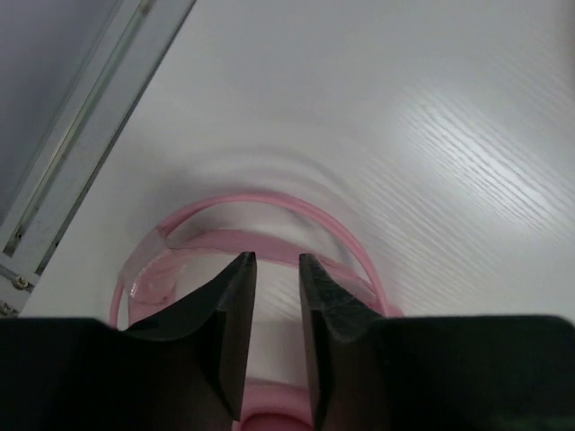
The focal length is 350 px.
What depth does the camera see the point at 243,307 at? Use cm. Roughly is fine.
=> 12
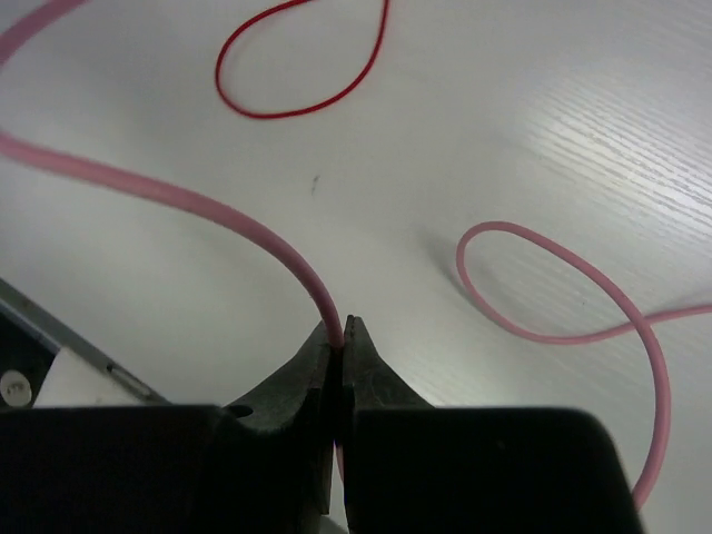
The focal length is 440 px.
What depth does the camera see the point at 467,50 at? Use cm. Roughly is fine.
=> 24
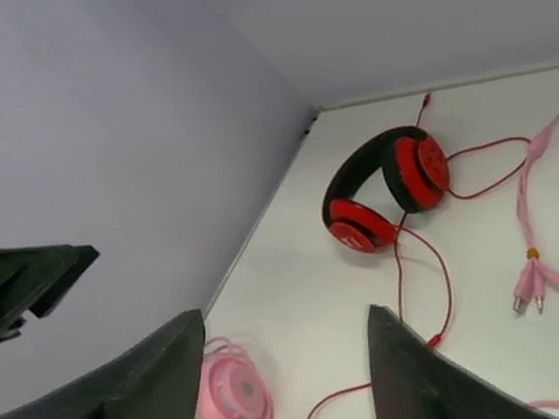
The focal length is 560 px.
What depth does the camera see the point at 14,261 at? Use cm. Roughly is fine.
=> 42
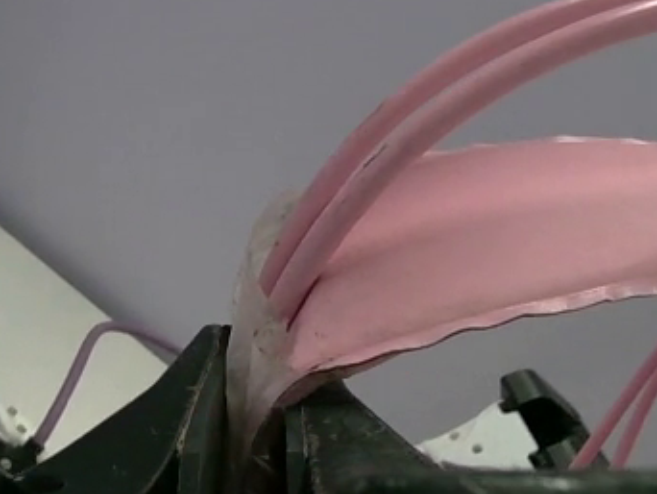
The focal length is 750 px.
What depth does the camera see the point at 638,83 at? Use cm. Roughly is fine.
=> 75
